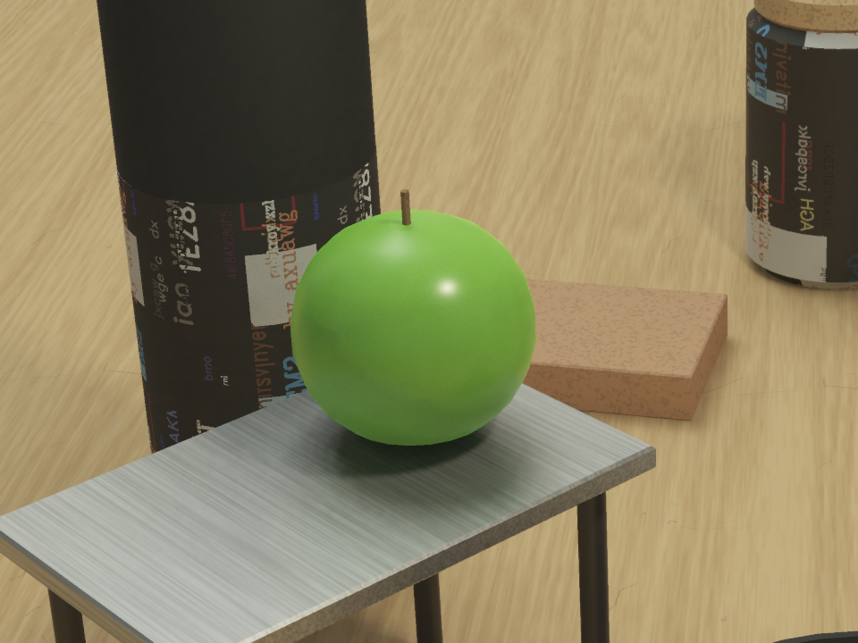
(1) What's the distance to the surface at <414, 512> from the camera position, in metres? No need to be exact. Leave out the unit.
Solution: 0.65
(2) Find the depth of the surface at <666, 602>. [metres] No need to be exact. Leave out the unit.
Solution: 0.81
(3) I want the one farther from the camera, the surface at <309, 563> or the surface at <193, 203>.
Solution: surface at <193, 203>
(4) How far does the surface at <595, 525> lie from the point of view of this shot, in metres? No need to be exact. Leave out the unit.
Solution: 0.68
(5) Find the distance between the surface at <680, 231> and the camera. [metres] No need to be exact. Leave out the unit.
Solution: 1.09
(6) Looking at this photo, what's the depth of the surface at <104, 276>, in metres? No need to be exact. Leave out the unit.
Solution: 1.08
(7) Report the point-to-point distance between the surface at <595, 525> and the surface at <104, 276>. [metres] No need to be exact. Leave out the unit.
Solution: 0.45
